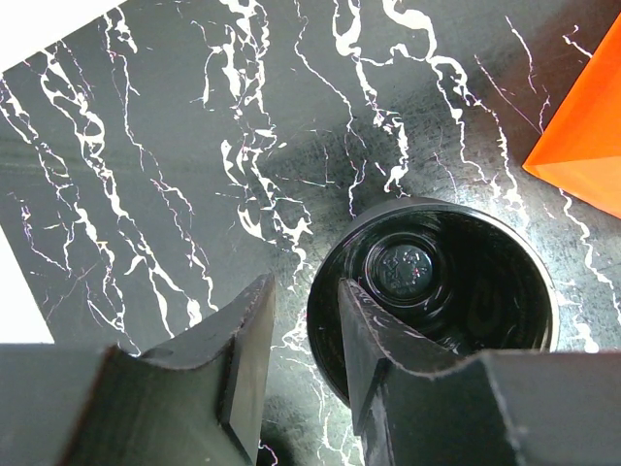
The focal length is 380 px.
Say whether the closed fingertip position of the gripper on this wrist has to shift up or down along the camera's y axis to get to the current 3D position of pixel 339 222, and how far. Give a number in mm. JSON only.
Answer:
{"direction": "up", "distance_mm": 30}

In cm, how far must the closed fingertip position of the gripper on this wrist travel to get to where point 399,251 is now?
11.4

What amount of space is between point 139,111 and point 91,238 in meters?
0.115

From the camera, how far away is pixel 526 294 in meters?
0.143

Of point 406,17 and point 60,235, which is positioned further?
point 60,235

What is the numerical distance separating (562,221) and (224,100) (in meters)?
0.258

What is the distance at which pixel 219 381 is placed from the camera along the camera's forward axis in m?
0.074

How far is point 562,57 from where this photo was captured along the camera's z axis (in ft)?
0.807

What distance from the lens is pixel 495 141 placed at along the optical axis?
259mm

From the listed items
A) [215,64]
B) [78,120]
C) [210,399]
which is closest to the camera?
[210,399]

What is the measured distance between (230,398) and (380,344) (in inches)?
1.39

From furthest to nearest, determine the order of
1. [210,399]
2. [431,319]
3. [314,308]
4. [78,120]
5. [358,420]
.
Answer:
[78,120], [431,319], [314,308], [358,420], [210,399]

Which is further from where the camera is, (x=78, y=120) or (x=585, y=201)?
(x=78, y=120)

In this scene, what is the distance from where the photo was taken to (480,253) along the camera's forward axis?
180mm

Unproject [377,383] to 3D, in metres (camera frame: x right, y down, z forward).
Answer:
(0.015, 0.033, 0.085)

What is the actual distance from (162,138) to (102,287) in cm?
13.9

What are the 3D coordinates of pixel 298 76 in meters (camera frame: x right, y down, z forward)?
(-0.010, -0.116, 0.274)

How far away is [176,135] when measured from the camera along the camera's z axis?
0.965 ft

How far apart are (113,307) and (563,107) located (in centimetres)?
37.6

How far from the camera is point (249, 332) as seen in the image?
9.7cm

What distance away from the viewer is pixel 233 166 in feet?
0.953

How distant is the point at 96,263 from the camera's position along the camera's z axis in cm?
32.1

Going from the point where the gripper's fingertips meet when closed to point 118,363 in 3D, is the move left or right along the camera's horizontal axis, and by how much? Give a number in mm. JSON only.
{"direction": "left", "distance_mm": 18}

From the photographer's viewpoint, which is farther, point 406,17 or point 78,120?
point 78,120

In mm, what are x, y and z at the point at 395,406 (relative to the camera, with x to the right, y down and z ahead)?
(16, 32, 70)

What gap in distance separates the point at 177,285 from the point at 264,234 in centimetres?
8.8

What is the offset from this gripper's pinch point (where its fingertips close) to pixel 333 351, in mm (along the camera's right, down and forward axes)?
(11, 28, 6)
